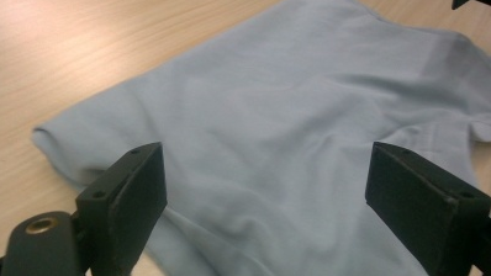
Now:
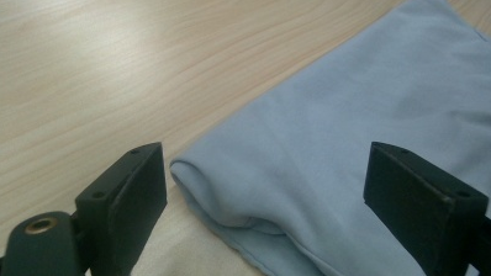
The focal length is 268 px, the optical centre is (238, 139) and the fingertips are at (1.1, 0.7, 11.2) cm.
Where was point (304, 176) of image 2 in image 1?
[161, 136]
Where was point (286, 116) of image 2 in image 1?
[163, 89]
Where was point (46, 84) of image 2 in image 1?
out of view
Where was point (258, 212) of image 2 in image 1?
[97, 164]
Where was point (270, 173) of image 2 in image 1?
[122, 133]
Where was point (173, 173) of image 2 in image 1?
[32, 141]
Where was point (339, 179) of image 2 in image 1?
[200, 138]
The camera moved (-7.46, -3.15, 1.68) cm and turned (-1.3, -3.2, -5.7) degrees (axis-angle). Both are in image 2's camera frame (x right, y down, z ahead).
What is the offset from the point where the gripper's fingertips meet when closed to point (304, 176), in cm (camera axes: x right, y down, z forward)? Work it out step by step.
Match in image 1: (161, 136)
Lens distortion: small
Corrected for the turn = (161, 136) rotated by (1.3, 3.2, 5.7) degrees = (178, 123)
Shift in x = 178 - 304 = -126 px
Pixels from centre = 178 - 238 = -60 px
Depth = (focal length * move right - pixels from centre * move ahead) / shift = (268 * (-7.46) - (-60) * 1.68) / (-126) = (-1999.28 - (-100.8)) / (-126) = -1898.48 / (-126) = 15.1 cm
Right of the camera = (x - centre x) * depth / focal length = (304 - 238) * 15.1 / 268 = 3.7 cm
Down from the camera = (y - centre y) * depth / focal length = (176 - 139) * 15.1 / 268 = 2.1 cm
From the fingertips = (right, down, depth) - fingertips = (3.7, 2.1, 15.1) - (1.1, 0.7, 11.2) = (2.6, 1.4, 3.9) cm
Is that point where the fingertips would close? no
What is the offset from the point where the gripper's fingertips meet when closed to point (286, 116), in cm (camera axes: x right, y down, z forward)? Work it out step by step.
Match in image 1: (163, 89)
Lens distortion: small
Corrected for the turn = (163, 89) rotated by (1.3, 3.2, 5.7) degrees = (184, 77)
Shift in x = 184 - 286 = -102 px
Pixels from centre = 184 - 238 = -54 px
Depth = (focal length * move right - pixels from centre * move ahead) / shift = (268 * (-7.46) - (-54) * 1.68) / (-102) = (-1999.28 - (-90.72)) / (-102) = -1908.56 / (-102) = 18.7 cm
Right of the camera = (x - centre x) * depth / focal length = (286 - 238) * 18.7 / 268 = 3.3 cm
Down from the camera = (y - centre y) * depth / focal length = (116 - 139) * 18.7 / 268 = -1.6 cm
From the fingertips = (right, down, depth) - fingertips = (3.3, -1.6, 18.7) - (1.1, 0.7, 11.2) = (2.2, -2.3, 7.5) cm
Is that point where the fingertips would close? no
